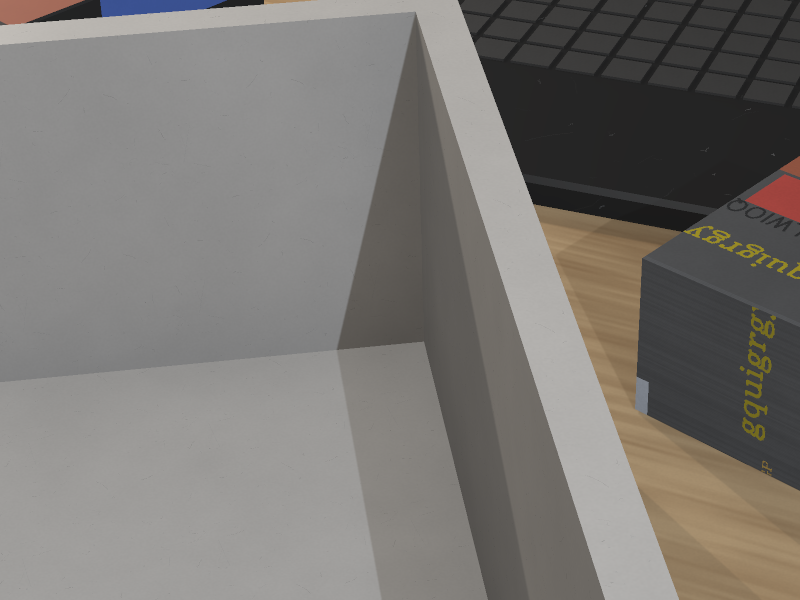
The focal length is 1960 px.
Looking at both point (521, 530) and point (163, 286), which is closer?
point (521, 530)

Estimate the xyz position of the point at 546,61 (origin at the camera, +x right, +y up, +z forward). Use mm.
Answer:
(58, 95, 783)

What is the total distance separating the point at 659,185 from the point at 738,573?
0.641ft

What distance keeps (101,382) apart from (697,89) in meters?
0.272

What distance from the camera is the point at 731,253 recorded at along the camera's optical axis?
1.892ft

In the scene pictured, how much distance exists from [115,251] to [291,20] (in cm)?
9.3

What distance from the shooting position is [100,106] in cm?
57.7

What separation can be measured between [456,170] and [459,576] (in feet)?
0.372

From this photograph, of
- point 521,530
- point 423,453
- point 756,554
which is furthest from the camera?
point 423,453

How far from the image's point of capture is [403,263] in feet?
2.036

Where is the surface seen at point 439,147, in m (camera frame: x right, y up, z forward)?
(0.011, 0.043, 0.547)

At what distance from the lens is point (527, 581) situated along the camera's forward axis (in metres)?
0.455

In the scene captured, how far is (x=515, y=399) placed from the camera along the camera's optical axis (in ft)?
1.468

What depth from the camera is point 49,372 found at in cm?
62.6

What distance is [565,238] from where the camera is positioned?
69.5cm

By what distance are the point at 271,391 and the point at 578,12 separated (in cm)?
27.8

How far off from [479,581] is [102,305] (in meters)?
0.157

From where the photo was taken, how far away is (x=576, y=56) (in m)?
0.786

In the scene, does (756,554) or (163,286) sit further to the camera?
(163,286)

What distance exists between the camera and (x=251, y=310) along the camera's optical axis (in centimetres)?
62.3

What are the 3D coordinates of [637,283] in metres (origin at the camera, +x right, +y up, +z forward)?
(0.081, 0.006, 0.669)

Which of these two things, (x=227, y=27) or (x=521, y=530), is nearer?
(x=521, y=530)

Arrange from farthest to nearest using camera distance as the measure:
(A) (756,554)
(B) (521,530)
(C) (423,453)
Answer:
(C) (423,453) > (A) (756,554) > (B) (521,530)
